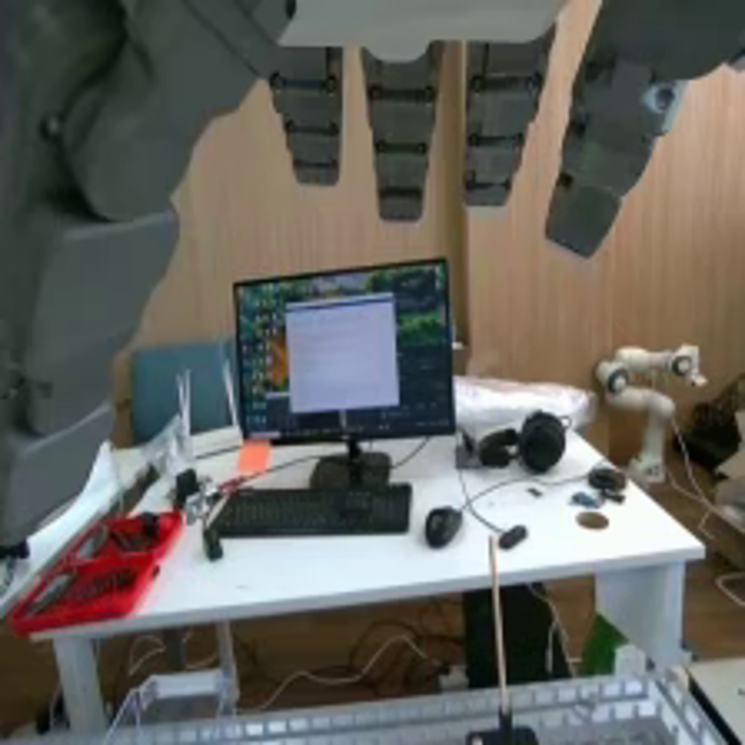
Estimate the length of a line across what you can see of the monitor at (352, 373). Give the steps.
True size ≈ 53.1 cm
Opposite edges: (242, 379), (451, 368)
Size in pixels = √((451 - 242)² + (379 - 368)²) = 209 px
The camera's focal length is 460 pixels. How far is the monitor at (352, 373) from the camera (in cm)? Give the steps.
Distance from the camera = focal length · true size / size in pixels = 460 · 53.1 / 209 = 116.9 cm
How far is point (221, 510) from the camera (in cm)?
105.7
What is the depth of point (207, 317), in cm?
270.0
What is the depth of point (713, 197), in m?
2.648
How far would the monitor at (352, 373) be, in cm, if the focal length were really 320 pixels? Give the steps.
Distance from the camera = focal length · true size / size in pixels = 320 · 53.1 / 209 = 81.3 cm
